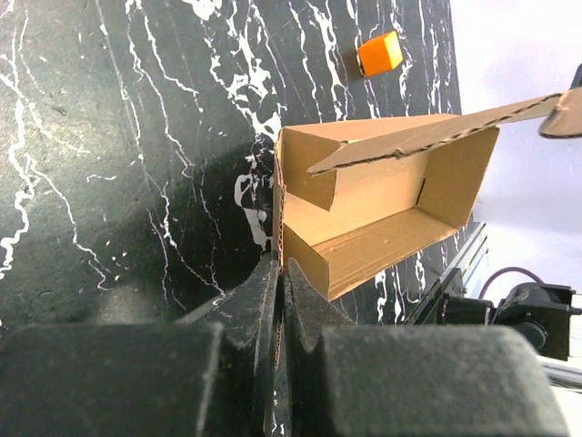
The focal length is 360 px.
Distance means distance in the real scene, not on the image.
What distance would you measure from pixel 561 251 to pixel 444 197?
49.3 cm

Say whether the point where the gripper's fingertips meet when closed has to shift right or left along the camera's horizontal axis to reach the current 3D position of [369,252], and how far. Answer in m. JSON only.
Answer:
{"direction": "right", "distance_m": 0.062}

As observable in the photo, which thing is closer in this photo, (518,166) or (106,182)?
(106,182)

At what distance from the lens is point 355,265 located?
23.6cm

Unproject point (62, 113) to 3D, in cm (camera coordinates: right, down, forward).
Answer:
(-9.4, -4.5, 14.9)

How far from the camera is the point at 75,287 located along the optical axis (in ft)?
0.496

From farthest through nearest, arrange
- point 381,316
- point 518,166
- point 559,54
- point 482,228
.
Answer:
point 482,228
point 518,166
point 559,54
point 381,316

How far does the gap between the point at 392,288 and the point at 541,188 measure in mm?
422

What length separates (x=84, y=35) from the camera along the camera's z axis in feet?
0.510

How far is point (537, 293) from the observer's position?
1.366ft

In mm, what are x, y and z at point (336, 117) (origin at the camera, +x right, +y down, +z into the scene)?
(44, -89, 307)

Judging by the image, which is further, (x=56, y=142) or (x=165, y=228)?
(x=165, y=228)

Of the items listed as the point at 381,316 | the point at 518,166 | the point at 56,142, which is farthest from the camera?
the point at 518,166

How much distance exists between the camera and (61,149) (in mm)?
148

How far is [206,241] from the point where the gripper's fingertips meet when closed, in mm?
69

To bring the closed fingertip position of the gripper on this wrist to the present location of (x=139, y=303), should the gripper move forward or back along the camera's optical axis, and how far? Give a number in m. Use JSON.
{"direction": "forward", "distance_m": 0.024}

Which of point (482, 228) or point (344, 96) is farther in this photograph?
point (482, 228)

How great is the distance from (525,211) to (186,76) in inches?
26.40

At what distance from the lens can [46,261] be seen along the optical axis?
14.4 centimetres

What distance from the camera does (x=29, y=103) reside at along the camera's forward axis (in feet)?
0.459

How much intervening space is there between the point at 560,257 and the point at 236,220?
26.48 inches

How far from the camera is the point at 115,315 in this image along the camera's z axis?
16.4cm

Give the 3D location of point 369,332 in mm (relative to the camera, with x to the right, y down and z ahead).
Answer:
(8, 10, 33)

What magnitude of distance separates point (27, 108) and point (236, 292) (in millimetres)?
116

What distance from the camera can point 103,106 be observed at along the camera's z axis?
16.1 centimetres

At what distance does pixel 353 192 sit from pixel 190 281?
130 millimetres

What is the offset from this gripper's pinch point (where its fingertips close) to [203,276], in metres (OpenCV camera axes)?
(-0.044, 0.012, 0.052)
